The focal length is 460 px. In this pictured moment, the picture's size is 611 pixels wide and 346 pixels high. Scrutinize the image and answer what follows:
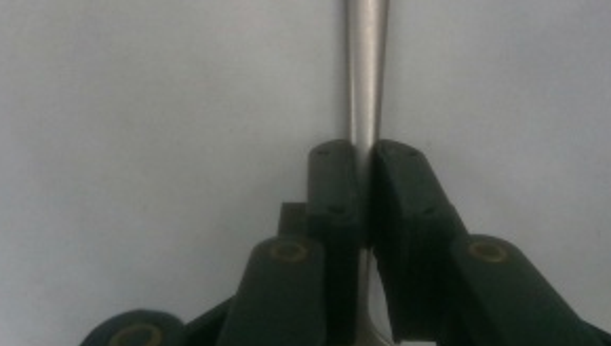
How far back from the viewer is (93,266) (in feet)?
0.379

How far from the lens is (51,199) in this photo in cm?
11.4

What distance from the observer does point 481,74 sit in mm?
107

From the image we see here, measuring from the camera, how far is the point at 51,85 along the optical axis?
110 mm

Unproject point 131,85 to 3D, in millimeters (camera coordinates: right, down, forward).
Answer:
(-41, -21, 110)

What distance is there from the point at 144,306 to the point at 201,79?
5.8cm

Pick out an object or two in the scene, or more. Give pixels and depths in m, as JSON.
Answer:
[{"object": "thin fork", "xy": [367, 20], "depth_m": 0.095}]

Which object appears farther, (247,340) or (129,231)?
(129,231)

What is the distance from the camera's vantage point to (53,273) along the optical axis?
116mm

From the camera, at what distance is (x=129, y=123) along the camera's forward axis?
11.1 cm

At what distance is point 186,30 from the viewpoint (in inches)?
4.24

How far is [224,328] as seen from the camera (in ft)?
0.180

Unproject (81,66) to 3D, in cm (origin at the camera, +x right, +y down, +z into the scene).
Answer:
(-5.3, -2.5, 11.0)

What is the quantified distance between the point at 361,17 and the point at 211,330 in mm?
68

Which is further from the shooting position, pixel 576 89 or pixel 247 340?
pixel 576 89

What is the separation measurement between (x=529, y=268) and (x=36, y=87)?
0.112 metres

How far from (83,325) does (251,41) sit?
8.2cm
